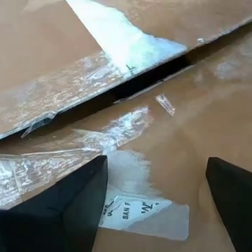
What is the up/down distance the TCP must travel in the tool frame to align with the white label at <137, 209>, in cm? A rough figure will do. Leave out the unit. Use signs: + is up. -1
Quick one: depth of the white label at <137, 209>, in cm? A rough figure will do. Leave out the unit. 10
